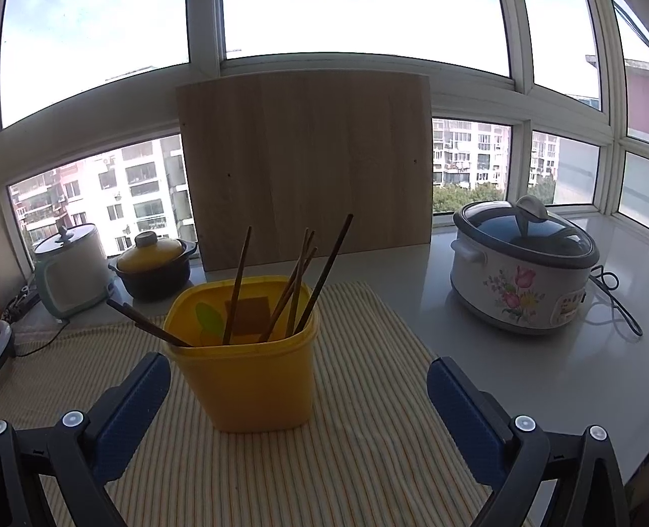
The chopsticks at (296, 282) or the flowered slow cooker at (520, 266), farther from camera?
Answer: flowered slow cooker
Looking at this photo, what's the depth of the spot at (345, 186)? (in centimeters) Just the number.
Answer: 65.7
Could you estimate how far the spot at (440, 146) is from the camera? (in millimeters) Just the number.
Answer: 786
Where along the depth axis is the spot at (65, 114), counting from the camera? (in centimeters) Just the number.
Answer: 46.1
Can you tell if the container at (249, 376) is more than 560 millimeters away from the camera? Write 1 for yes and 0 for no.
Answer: 0
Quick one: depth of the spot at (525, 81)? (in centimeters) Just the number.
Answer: 68.8
